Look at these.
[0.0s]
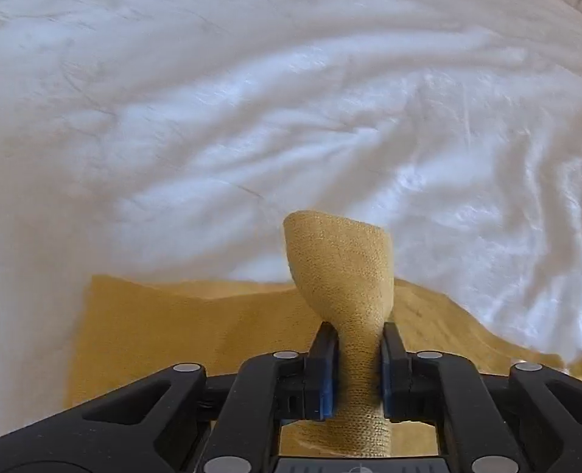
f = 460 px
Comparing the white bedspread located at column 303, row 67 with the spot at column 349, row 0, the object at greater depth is the spot at column 349, row 0.
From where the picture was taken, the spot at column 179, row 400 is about 8 centimeters away.
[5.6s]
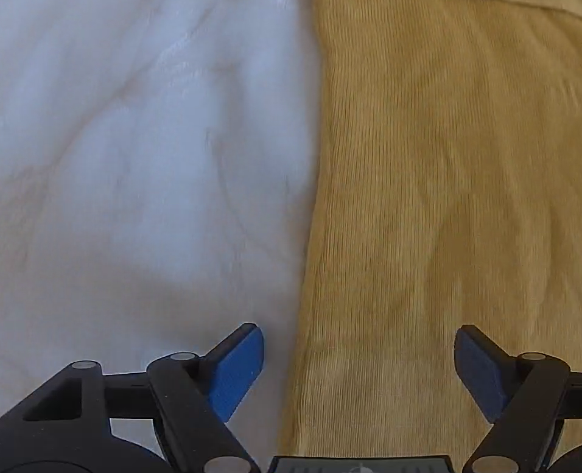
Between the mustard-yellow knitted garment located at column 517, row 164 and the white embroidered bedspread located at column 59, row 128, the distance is 19 centimeters.
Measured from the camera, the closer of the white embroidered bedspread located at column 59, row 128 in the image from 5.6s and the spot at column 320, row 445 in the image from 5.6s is the spot at column 320, row 445 in the image from 5.6s.
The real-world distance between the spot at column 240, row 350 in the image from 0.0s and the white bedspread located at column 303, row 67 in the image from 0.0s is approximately 32 centimeters.
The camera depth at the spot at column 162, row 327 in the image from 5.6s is 15 centimeters.
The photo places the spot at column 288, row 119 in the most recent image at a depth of 18 centimeters.
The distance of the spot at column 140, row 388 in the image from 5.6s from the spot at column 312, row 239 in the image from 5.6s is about 9 centimeters.
